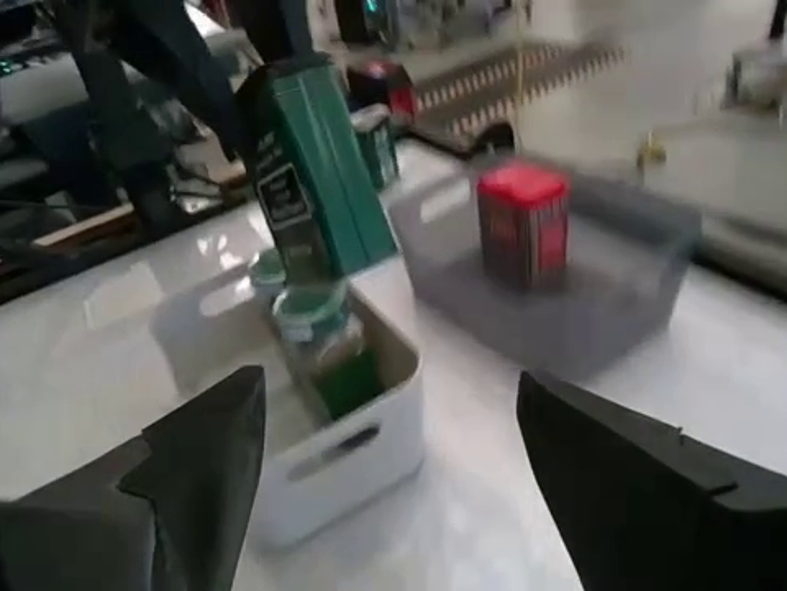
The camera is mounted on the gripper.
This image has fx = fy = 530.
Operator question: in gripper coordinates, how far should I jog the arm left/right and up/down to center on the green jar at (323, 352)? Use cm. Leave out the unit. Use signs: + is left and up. [2.1, -8.6]
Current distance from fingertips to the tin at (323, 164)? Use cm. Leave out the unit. 11.1
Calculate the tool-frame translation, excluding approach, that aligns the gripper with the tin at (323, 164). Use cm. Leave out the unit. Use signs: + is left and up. [1.7, 3.3]
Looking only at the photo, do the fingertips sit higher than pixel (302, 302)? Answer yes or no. no
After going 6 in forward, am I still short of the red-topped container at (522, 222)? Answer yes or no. yes
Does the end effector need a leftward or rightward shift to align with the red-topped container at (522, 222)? right
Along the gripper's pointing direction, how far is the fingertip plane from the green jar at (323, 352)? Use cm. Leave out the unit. 19.0
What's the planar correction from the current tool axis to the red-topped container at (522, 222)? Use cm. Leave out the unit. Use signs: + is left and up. [-13.0, -3.3]
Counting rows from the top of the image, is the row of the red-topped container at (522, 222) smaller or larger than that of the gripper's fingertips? smaller
